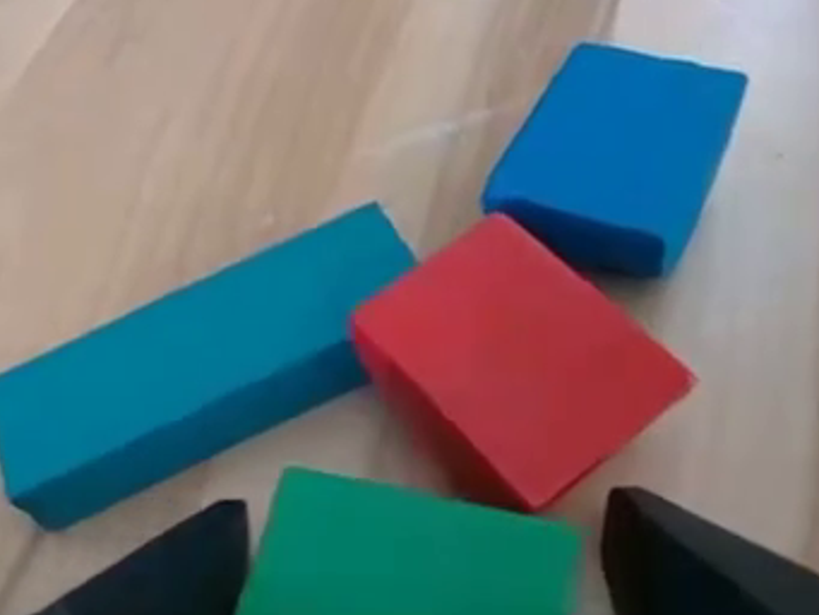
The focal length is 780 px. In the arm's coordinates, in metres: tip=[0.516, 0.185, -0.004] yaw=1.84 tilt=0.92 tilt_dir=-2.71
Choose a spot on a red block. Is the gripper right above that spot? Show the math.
Red block: pixel (522, 354)
Where the gripper would land: (433, 527)
Gap right in the picture ≈ 0.014 m
Gap up in the picture ≈ 0.012 m
Picture right, in the arm's axes = (cos(yaw), sin(yaw)) = (cos(1.84), sin(1.84)) = (-0.266, 0.964)
Picture up, in the arm's axes = (-sin(yaw), cos(yaw)) = (-0.964, -0.266)
Move = gap right × picture right + gap up × picture up = 0.014 × (-0.266, 0.964) + 0.012 × (-0.964, -0.266) = (-0.015, 0.010) m
New position = tip + move = (0.516, 0.185) + (-0.015, 0.010) = (0.501, 0.195) m
Length of the move = √((-0.015)² + 0.010²) = 0.018 m
Lined up (within 0.02 m)? 0.018 < 0.02, so yes
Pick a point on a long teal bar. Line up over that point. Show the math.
Long teal bar: pixel (198, 361)
Where the gripper would land: (433, 527)
Gap right in the picture ≈ -0.030 m
Gap up in the picture ≈ 0.020 m
Picture right, in the arm's axes = (cos(yaw), sin(yaw)) = (cos(1.84), sin(1.84)) = (-0.266, 0.964)
Picture up, in the arm's axes = (-sin(yaw), cos(yaw)) = (-0.964, -0.266)
Move = gap right × picture right + gap up × picture up = -0.030 × (-0.266, 0.964) + 0.020 × (-0.964, -0.266) = (-0.011, -0.034) m
New position = tip + move = (0.516, 0.185) + (-0.011, -0.034) = (0.505, 0.151) m
Length of the move = √((-0.011)² + (-0.034)²) = 0.036 m
Lined up already (within 0.02 m)? 0.036 ≥ 0.02, so no
